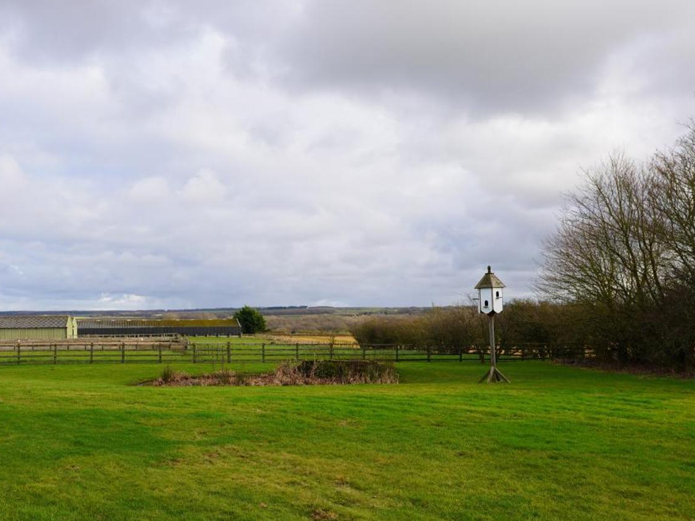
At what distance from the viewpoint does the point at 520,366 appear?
3449 centimetres

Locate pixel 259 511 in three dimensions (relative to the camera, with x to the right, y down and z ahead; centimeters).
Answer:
(-97, 277, 631)

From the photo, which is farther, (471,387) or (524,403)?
(471,387)

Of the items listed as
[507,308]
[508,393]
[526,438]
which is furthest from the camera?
[507,308]

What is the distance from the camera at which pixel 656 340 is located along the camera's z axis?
29100 mm

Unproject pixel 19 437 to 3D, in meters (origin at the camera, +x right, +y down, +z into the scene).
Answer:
(-5.67, 3.07, 9.77)

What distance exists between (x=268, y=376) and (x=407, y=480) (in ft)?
49.8

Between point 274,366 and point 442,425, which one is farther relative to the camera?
point 274,366

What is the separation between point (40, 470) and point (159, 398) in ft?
25.2

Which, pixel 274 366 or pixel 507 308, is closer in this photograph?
pixel 274 366

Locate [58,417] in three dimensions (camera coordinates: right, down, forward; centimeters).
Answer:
(-600, 328, 1185)

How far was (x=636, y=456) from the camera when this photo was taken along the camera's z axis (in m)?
9.15

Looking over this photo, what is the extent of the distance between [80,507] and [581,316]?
31.7 meters

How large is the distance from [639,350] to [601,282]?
4.07 meters

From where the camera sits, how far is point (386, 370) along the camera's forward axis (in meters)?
24.3

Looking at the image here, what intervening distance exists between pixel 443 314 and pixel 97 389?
3022 cm

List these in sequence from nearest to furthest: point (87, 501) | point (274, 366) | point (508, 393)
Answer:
point (87, 501) < point (508, 393) < point (274, 366)

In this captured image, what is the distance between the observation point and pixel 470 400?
1586 cm

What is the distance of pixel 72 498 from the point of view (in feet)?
21.5

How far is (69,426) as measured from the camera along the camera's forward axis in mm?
10859

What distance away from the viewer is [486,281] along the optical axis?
79.7 feet

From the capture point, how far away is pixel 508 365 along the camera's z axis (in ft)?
114

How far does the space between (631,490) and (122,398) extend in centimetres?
1241
